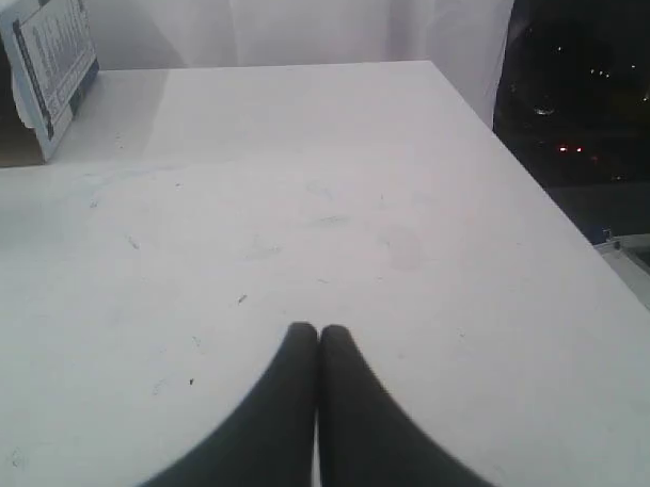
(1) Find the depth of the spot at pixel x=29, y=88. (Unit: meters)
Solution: around 0.444 meters
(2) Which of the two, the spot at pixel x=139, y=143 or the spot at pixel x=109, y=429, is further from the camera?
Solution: the spot at pixel x=139, y=143
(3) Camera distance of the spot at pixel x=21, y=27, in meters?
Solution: around 0.433 meters
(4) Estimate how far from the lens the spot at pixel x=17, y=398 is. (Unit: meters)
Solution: around 0.291 meters
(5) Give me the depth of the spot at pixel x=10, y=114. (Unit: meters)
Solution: around 0.439 meters
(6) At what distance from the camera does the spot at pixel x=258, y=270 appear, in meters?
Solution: around 0.362 meters
